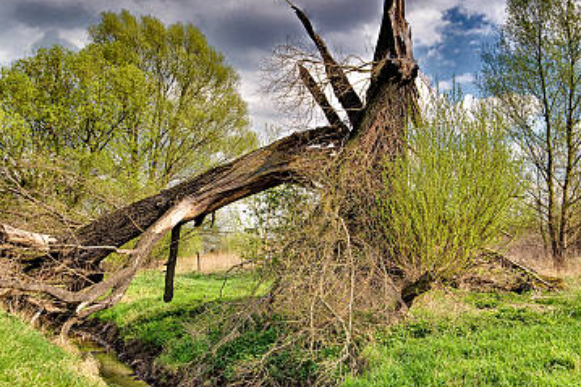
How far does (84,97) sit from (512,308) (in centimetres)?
1693

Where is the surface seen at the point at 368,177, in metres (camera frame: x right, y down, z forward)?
(1.37, -0.28, 9.84)

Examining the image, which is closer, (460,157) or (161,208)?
(460,157)

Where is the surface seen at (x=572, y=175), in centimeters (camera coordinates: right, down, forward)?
(919, -55, 1862)

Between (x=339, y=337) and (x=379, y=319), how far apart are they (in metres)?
1.06

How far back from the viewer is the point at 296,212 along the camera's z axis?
1010cm

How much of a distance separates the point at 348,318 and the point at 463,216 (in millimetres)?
2451

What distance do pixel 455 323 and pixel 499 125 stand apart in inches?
131

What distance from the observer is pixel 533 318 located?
9.12m

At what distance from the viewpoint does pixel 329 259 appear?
29.9 ft

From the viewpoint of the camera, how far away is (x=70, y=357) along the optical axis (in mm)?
7208

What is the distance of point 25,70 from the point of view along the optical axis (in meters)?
20.8

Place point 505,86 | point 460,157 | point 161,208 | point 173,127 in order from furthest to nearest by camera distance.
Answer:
1. point 173,127
2. point 505,86
3. point 161,208
4. point 460,157

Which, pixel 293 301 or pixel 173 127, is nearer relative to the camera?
pixel 293 301

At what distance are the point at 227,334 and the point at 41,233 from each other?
4.07m

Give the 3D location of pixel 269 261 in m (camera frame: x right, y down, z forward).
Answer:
(-0.40, 1.25, 9.85)

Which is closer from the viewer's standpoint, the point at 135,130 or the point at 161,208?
the point at 161,208

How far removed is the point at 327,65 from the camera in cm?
1075

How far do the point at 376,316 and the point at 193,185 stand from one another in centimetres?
442

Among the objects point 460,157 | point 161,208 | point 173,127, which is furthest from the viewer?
point 173,127

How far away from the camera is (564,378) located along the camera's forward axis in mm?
6358

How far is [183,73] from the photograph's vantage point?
84.0 feet

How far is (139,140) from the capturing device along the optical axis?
2333 centimetres
